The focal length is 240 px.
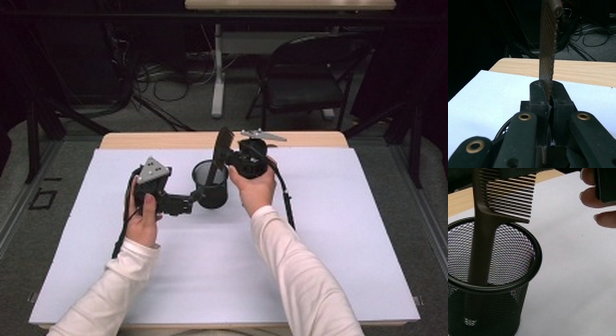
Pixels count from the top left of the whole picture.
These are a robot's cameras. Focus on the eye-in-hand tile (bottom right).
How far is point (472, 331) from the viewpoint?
0.669ft

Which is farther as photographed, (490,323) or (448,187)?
(448,187)

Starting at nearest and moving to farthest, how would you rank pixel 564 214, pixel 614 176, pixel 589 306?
pixel 614 176 < pixel 589 306 < pixel 564 214

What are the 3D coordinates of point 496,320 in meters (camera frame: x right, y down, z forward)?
(-0.030, 0.057, 0.196)

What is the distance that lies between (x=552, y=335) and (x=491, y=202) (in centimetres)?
15.2

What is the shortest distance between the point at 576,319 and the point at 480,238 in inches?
5.89

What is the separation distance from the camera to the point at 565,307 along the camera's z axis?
283mm

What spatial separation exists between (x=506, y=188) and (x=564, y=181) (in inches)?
14.76

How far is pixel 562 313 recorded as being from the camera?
27.5 cm

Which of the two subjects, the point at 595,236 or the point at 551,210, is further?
the point at 551,210

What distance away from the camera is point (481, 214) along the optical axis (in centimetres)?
18.6

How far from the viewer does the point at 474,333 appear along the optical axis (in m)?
0.206

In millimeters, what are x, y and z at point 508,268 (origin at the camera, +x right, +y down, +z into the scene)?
(-24, 17, 237)

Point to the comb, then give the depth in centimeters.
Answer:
(503, 187), 18.5 centimeters

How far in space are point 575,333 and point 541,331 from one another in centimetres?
3.6

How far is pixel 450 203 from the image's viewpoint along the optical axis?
1.449 ft

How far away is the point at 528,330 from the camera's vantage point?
9.87 inches

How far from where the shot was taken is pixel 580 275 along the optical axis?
0.327 metres
